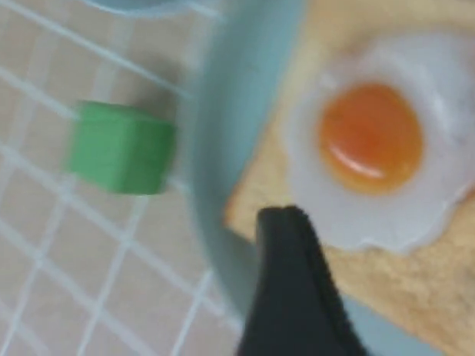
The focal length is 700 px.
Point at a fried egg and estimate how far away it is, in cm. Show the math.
Pixel: (403, 118)
Opposite edges: (327, 64), (466, 195)
Apparent size = √((466 - 327)² + (195 - 64)²) = 191 px
Physical size ≈ 6.4 cm
Distance = focal length × physical size / apparent size = 700 × 6.4 / 191 = 23.5 cm
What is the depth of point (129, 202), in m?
0.343
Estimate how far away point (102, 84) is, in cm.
35.7
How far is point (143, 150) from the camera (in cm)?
31.2
